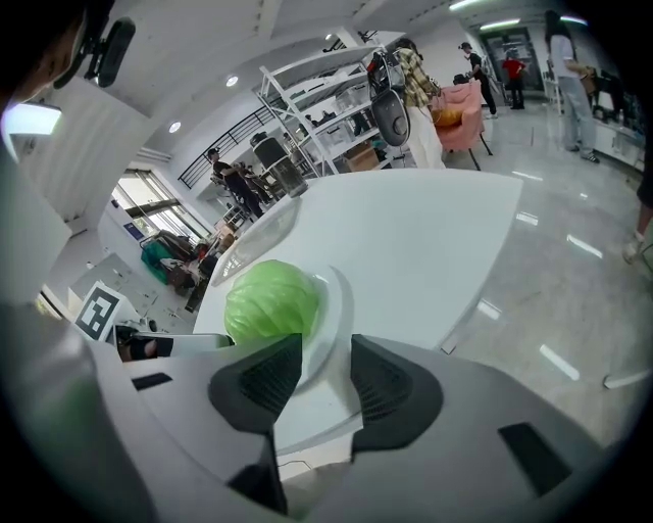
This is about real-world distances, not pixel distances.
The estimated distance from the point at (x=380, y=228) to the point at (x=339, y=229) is 3 inches.
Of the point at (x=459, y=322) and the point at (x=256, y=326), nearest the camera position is the point at (x=459, y=322).
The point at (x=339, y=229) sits 9 inches from the camera.
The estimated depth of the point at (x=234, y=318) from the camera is 4 inches.
